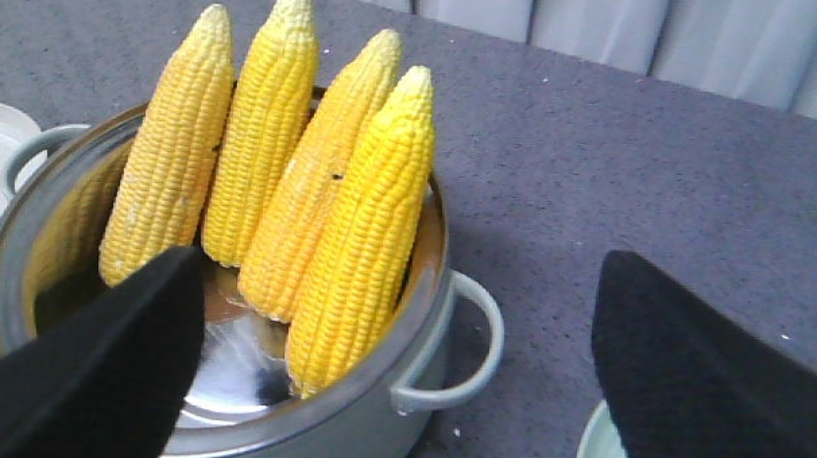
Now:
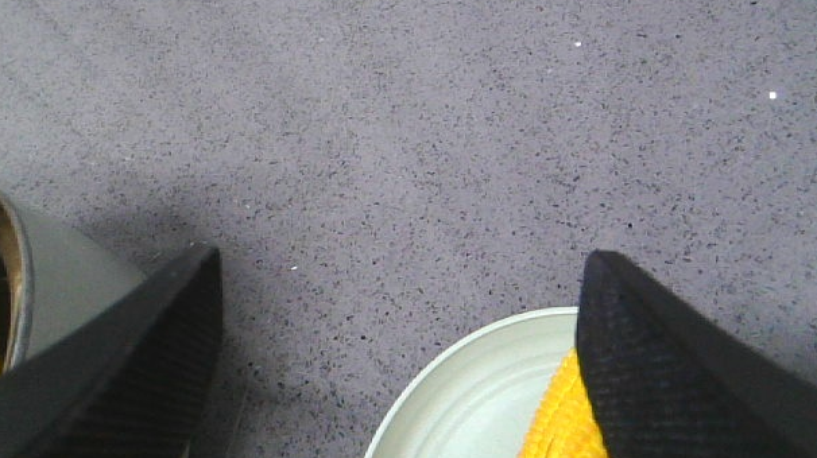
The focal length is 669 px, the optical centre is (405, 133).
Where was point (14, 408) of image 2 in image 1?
on the gripper
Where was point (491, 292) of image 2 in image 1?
hidden
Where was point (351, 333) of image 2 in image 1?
[552, 327]
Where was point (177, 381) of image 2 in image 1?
on the gripper
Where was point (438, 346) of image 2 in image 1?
hidden
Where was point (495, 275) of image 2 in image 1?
hidden
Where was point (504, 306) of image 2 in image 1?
hidden
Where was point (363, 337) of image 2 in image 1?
[562, 333]
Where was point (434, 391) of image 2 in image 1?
hidden
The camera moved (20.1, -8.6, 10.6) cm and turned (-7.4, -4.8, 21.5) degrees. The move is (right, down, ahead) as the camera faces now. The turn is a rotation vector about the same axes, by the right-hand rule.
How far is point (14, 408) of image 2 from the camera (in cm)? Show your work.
Match in image 1: it moves with the camera, so can't triangulate
Depth by eye ≈ 6.8 cm
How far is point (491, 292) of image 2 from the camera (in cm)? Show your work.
Match in image 1: hidden, so can't triangulate
Depth by eye ≈ 35.2 cm
